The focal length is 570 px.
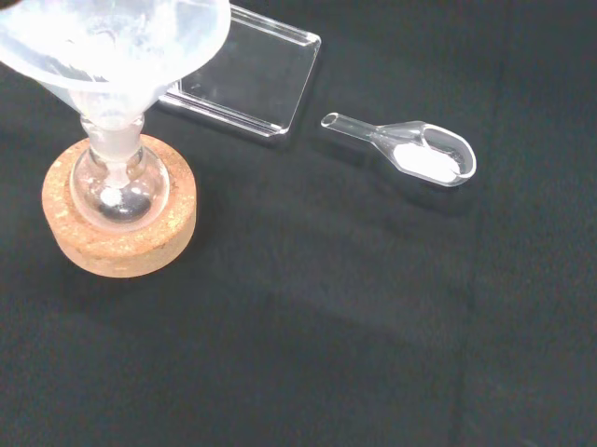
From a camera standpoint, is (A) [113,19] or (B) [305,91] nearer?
(A) [113,19]

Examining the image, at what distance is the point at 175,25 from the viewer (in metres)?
0.230

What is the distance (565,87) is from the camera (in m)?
0.455

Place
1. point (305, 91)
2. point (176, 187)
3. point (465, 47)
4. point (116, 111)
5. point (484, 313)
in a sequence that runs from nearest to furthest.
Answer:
point (116, 111)
point (176, 187)
point (484, 313)
point (305, 91)
point (465, 47)

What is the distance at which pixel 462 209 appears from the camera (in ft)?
1.247

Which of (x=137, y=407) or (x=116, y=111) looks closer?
(x=116, y=111)

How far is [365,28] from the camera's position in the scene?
445 mm

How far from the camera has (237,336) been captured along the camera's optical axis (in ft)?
1.025

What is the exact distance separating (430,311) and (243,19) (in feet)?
0.831

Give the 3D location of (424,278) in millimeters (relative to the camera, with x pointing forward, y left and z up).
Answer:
(350, -76, -34)

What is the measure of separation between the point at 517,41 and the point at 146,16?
13.54 inches

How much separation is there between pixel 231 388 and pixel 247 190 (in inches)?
4.83

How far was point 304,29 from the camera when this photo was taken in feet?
1.423

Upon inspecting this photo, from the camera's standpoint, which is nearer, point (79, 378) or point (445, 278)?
point (79, 378)

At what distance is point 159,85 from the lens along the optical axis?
21.4 centimetres

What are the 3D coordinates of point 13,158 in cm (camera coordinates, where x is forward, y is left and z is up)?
(33.9, 16.9, 3.9)

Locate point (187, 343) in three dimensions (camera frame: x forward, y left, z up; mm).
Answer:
(306, 61, -64)

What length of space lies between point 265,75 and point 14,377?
247mm

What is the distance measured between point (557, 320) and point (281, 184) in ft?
0.624

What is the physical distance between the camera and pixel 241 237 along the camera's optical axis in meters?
0.341

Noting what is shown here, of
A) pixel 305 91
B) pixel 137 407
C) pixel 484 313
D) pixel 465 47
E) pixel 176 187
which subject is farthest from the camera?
pixel 465 47

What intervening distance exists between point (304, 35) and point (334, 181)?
0.424 ft

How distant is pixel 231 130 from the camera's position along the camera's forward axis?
1.236 feet
